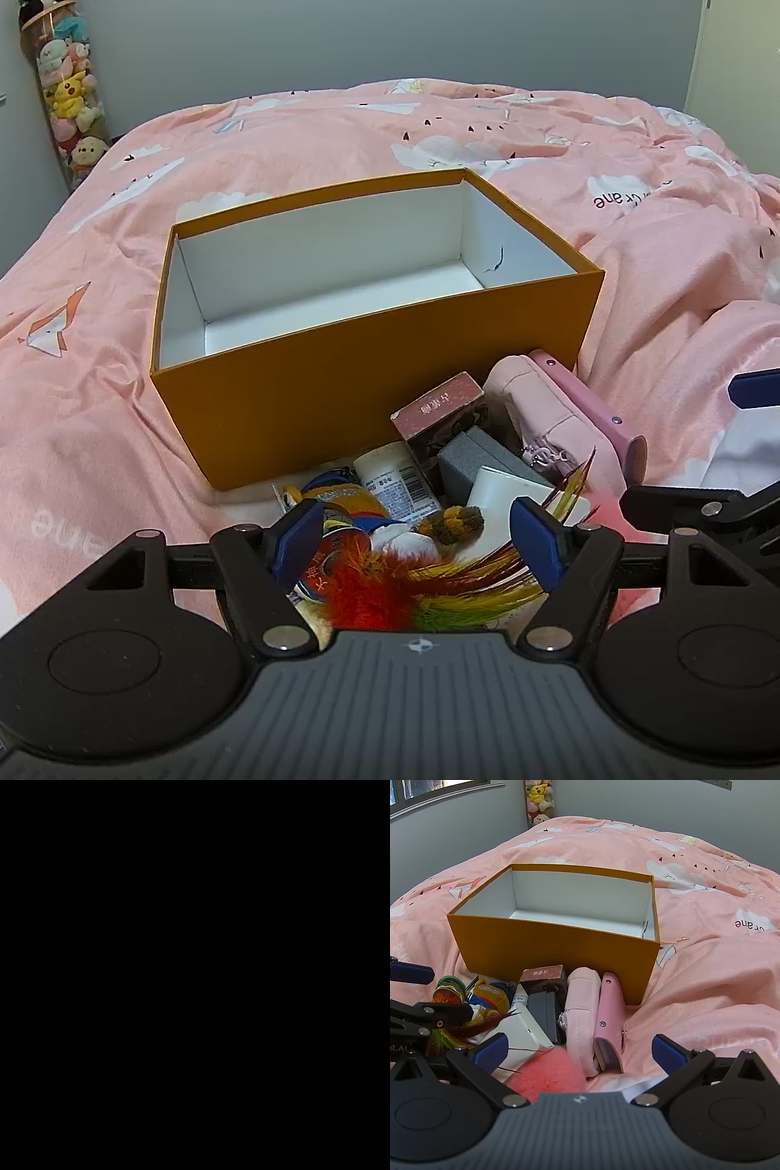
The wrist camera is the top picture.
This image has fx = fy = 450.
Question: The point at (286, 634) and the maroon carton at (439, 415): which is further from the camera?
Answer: maroon carton at (439, 415)

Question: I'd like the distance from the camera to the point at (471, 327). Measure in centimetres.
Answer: 24.5

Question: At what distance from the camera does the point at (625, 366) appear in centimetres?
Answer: 30.3

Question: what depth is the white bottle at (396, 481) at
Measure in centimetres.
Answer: 27.2

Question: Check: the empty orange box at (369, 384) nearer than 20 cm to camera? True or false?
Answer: False.

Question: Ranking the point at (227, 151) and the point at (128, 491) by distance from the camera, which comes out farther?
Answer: point at (227, 151)

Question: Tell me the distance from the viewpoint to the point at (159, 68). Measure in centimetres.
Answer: 125.4

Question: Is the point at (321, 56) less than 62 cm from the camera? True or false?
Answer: False.

